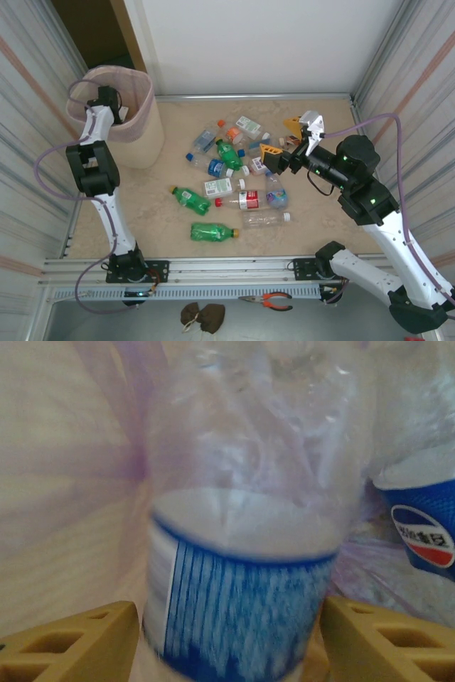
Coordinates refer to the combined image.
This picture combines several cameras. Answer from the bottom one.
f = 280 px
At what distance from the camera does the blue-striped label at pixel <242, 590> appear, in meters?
0.070
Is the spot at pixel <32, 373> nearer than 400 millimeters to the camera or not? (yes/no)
yes
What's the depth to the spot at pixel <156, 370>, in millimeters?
162
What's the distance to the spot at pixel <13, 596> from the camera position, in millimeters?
200
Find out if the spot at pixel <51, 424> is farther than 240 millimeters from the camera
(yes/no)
no
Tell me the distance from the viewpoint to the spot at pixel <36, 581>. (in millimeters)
202
